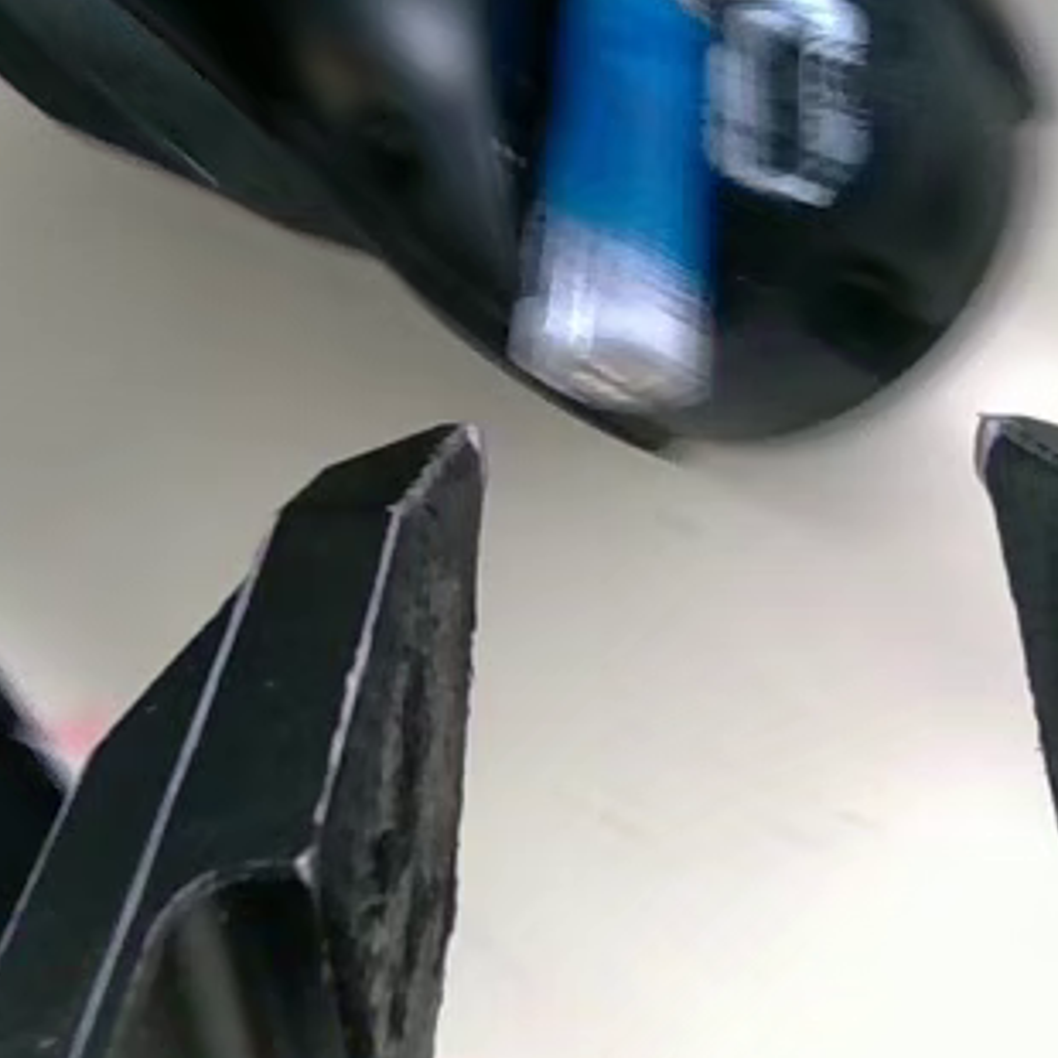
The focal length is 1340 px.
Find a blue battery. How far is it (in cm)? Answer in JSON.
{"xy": [612, 325], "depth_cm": 11.5}
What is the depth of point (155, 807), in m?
0.060
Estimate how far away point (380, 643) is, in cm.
6.8
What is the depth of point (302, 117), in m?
0.131
